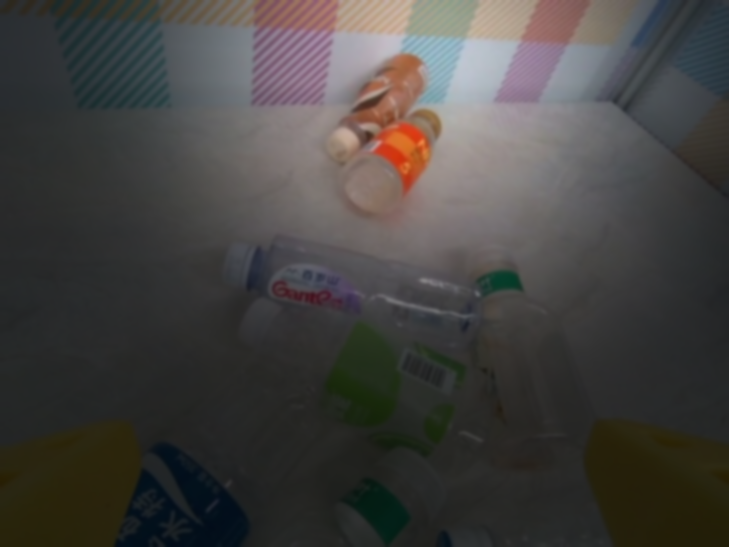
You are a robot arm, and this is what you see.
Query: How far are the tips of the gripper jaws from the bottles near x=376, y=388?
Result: 16cm away.
